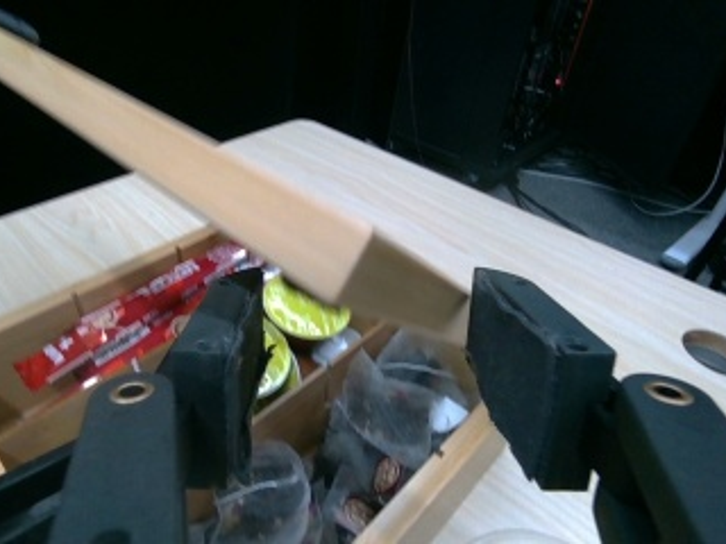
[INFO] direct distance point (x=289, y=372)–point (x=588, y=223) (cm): 175
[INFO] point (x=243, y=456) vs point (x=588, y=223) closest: point (x=243, y=456)
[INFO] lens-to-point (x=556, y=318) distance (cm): 8
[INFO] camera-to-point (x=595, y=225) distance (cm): 178
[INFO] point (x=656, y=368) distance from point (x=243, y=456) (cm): 39
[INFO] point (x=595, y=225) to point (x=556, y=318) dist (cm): 187
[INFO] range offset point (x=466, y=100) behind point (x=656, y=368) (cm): 134
